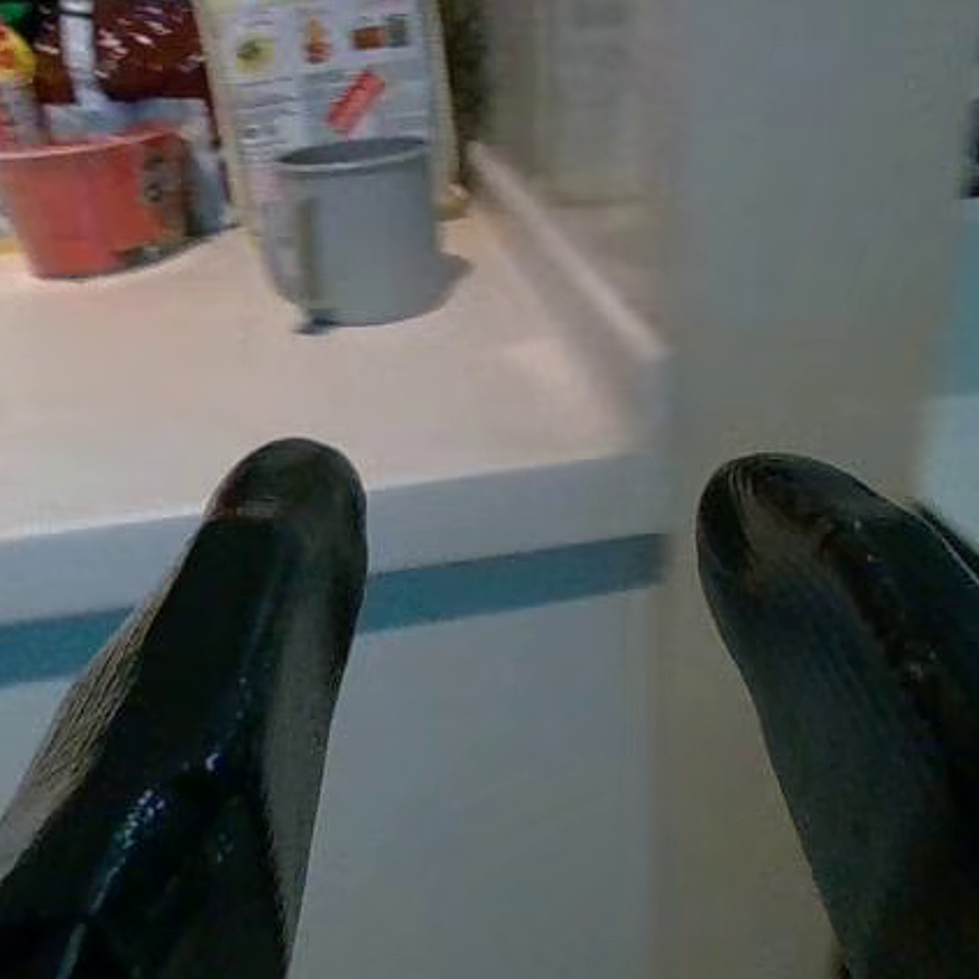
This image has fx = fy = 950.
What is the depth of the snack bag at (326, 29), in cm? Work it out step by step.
Physical size ≈ 13.8 cm
Edge pixels: (209, 52), (434, 8)
Size in the image = sqrt((434 - 209)^2 + (52 - 8)^2) = 229 px
Distance = focal length * physical size / size in the image = 950 * 13.8 / 229 = 57.2 cm
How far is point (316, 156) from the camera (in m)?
0.483
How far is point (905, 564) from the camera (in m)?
0.072
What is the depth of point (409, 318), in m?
0.461
